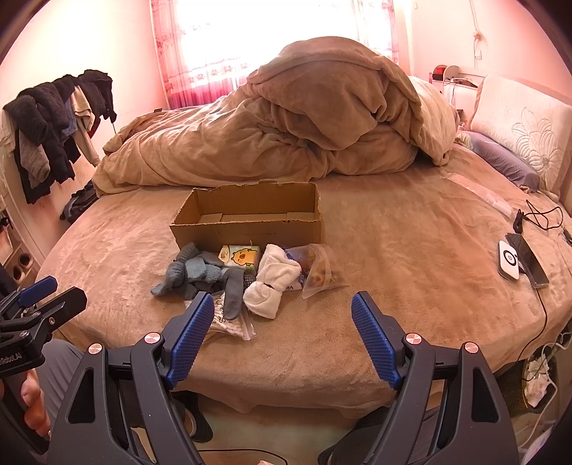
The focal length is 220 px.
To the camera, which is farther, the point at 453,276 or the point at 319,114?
the point at 319,114

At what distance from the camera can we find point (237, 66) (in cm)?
209.7

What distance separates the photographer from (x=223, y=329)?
25.0 cm

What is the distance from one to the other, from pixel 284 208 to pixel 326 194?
4.77 inches

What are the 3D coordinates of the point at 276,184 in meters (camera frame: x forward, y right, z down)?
(0.414, -0.012, -0.097)

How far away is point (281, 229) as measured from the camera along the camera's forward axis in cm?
33.0

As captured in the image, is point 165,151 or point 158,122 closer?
point 165,151

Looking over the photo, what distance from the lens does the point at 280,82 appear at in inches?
15.12

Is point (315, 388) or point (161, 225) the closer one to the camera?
point (315, 388)

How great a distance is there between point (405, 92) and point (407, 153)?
22.6 centimetres

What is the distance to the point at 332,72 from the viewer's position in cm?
33.3

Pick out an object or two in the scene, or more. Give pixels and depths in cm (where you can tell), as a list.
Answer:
- heaped quilt (286, 135): 53.9 cm
- bed (393, 221): 39.7 cm
- open cardboard box (247, 229): 33.3 cm
- snack bag (319, 268): 29.0 cm
- phone (531, 263)
- tissue pack (239, 255): 33.6 cm

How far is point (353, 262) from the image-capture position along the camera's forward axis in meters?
0.33

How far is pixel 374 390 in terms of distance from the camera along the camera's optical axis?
0.21 metres

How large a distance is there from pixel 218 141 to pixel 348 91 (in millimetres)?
332

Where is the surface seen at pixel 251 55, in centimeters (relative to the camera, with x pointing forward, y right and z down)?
(200.7, -38.3, -217.0)

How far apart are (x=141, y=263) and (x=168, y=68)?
3.15m

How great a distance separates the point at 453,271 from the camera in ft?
0.93
